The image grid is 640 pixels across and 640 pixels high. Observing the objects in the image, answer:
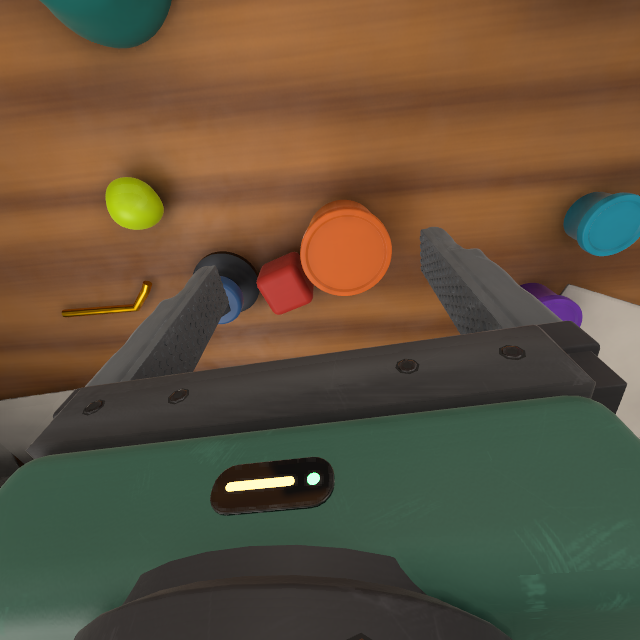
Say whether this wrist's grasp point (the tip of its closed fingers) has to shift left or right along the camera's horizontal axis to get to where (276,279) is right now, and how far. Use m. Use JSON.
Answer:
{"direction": "left", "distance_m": 0.043}

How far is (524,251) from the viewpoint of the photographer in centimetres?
36.6

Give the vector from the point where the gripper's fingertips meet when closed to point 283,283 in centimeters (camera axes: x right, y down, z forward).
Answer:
(-3.6, -0.8, 15.0)

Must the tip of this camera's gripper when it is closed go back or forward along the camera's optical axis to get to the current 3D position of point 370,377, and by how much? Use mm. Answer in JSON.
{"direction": "back", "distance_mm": 116}

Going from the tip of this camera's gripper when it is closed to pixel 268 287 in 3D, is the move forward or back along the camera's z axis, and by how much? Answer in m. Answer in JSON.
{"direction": "forward", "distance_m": 0.153}

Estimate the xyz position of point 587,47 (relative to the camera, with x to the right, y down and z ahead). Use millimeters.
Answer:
(219, -223, 272)

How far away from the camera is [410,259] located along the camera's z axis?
37.1cm

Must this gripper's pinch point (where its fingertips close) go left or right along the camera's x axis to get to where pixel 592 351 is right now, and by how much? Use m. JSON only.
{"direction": "right", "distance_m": 0.065}

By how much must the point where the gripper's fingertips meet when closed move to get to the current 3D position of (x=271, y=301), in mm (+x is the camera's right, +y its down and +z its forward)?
(-50, 9, 161)

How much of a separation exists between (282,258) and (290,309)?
5.5 cm

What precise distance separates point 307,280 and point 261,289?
0.049 metres

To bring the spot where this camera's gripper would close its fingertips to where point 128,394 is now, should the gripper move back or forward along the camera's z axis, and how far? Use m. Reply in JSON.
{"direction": "back", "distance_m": 0.105}

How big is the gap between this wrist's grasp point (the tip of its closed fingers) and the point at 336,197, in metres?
0.180

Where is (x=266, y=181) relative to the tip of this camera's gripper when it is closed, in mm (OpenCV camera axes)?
(-52, -108, 144)

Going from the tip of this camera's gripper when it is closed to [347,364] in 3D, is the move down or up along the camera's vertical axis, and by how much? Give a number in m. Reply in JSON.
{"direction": "down", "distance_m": 0.038}

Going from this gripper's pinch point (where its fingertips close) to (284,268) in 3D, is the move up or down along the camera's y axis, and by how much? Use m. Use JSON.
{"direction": "up", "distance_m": 0.022}

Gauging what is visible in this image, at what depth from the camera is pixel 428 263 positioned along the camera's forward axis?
0.540 feet

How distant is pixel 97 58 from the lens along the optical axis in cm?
27.7

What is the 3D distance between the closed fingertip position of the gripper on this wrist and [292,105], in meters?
0.197
